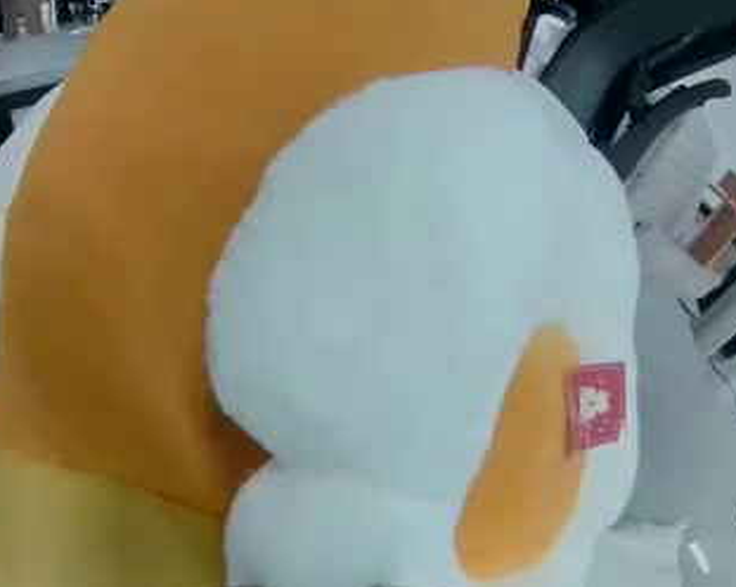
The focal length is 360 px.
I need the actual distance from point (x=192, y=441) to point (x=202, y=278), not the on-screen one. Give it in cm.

9.1 cm

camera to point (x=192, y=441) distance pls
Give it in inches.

6.8 in

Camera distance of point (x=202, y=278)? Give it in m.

0.181 m

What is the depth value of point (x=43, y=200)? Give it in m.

0.195 m

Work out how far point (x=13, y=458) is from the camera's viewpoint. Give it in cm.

18.6 cm

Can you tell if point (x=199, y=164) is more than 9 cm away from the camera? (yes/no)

yes

